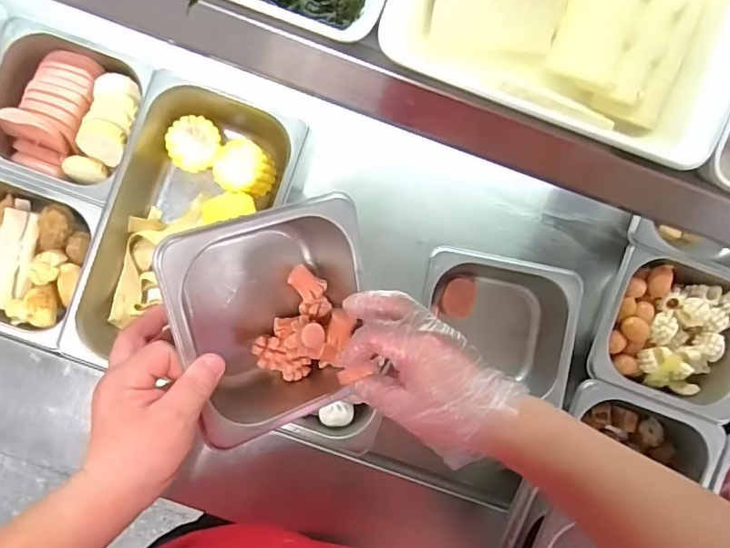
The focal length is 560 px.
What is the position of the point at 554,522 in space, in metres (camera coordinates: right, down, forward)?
(0.150, 0.199, 0.438)

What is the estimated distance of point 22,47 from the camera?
59.9 centimetres

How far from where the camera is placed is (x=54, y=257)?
58.7cm

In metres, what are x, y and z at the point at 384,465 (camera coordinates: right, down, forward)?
(0.020, 0.215, 0.605)

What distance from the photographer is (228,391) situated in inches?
18.09

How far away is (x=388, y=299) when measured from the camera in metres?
0.430

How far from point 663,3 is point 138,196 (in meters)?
0.518

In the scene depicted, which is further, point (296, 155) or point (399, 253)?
point (399, 253)

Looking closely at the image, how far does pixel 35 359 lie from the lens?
1.838 ft

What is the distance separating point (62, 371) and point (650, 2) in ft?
1.956

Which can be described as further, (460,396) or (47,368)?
(47,368)

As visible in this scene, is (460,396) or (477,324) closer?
(460,396)

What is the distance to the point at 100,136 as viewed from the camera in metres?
0.599

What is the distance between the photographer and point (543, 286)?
67.7 centimetres

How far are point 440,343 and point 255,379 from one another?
18.6 cm

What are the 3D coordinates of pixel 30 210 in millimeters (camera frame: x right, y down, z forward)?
(-386, -71, 626)

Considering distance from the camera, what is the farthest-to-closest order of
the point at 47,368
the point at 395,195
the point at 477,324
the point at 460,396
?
the point at 395,195 → the point at 477,324 → the point at 47,368 → the point at 460,396

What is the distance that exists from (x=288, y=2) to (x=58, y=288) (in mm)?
415

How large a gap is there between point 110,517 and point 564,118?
375 mm

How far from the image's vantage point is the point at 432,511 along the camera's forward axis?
2.172 feet

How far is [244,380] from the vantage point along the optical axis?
18.74 inches

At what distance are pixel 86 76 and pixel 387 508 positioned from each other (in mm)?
615

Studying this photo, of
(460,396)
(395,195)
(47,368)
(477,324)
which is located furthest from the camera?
(395,195)
